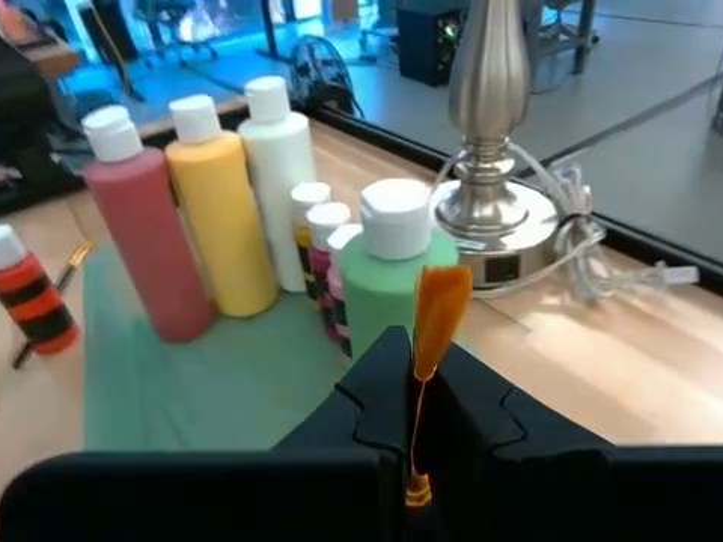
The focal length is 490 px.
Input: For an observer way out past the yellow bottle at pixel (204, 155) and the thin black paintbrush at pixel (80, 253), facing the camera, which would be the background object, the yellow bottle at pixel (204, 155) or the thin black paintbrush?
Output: The yellow bottle.
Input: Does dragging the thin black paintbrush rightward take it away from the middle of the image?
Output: No.
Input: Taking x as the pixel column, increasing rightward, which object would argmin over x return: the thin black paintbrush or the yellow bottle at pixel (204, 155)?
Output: The thin black paintbrush.
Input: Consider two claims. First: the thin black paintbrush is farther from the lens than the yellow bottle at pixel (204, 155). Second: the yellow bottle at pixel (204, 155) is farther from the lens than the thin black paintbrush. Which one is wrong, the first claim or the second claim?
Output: The second claim.
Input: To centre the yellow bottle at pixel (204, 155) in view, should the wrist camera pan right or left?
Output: Left.
